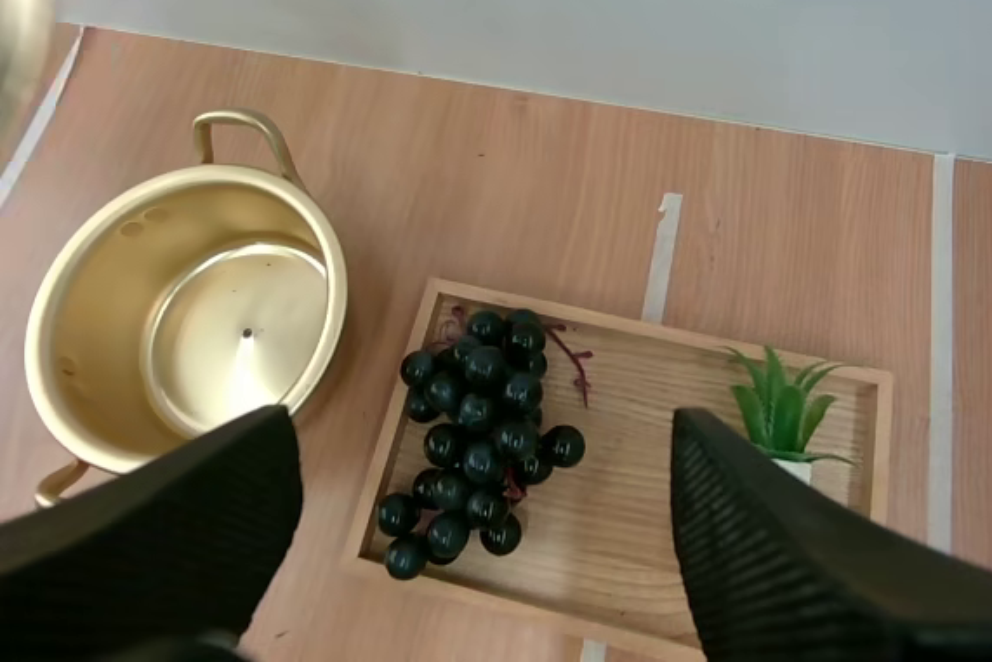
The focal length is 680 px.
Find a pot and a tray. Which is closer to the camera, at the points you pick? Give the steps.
Pot: at (191, 306), depth ≈ 41.2 cm
Tray: at (593, 570), depth ≈ 34.6 cm
Depths: 34.6 < 41.2
Closer to the camera: tray
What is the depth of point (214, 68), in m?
0.49
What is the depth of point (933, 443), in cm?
36.4
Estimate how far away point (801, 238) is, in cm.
41.2
